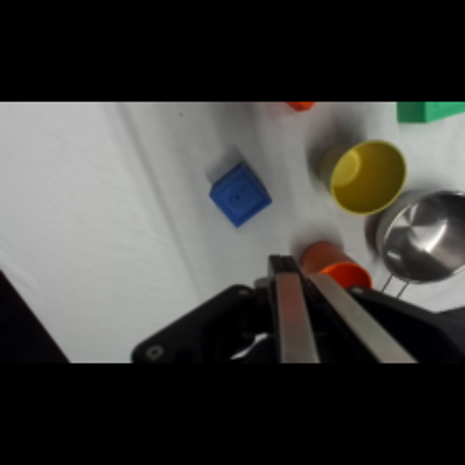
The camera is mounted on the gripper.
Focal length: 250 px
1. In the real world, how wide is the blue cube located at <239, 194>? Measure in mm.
Around 55 mm
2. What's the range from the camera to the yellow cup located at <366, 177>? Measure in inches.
Around 12.8 in
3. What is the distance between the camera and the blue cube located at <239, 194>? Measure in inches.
Around 12.1 in
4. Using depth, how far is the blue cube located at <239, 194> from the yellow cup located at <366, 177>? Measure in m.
Around 0.168 m
